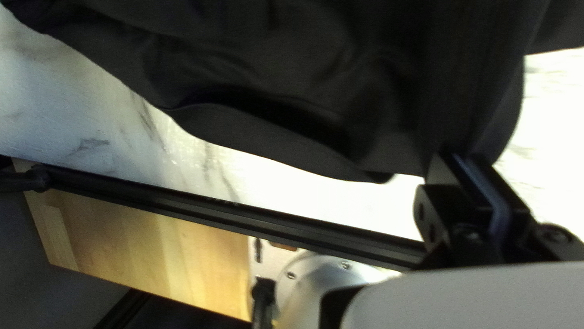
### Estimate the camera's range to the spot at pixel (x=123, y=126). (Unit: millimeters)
362

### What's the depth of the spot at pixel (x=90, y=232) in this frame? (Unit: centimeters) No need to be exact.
46

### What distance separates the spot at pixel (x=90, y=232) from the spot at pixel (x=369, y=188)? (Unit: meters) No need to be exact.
0.33

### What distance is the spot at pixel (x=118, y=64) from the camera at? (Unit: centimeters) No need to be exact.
28

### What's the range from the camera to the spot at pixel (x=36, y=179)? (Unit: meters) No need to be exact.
0.40

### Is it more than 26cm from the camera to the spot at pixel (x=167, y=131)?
Yes.

